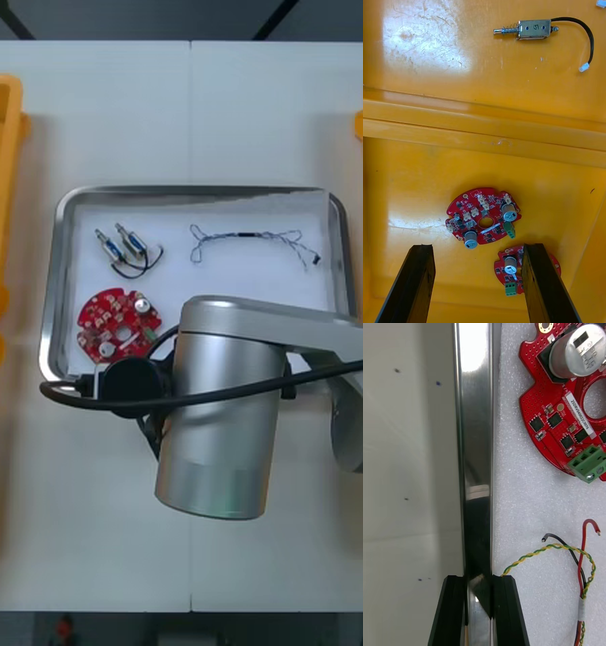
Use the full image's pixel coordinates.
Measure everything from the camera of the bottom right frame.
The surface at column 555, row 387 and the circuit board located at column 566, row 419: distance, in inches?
The surface at column 555, row 387 and the circuit board located at column 566, row 419 sit about 0.9 inches from each other.
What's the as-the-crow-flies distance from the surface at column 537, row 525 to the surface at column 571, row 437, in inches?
The distance from the surface at column 537, row 525 to the surface at column 571, row 437 is 2.9 inches.
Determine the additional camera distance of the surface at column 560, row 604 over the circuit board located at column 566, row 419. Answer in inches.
The camera's distance to the surface at column 560, row 604 is greater than its distance to the circuit board located at column 566, row 419 by 2.2 inches.
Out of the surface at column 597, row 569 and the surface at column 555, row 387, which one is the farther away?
Of the surface at column 597, row 569 and the surface at column 555, row 387, the camera is farther from the surface at column 597, row 569.
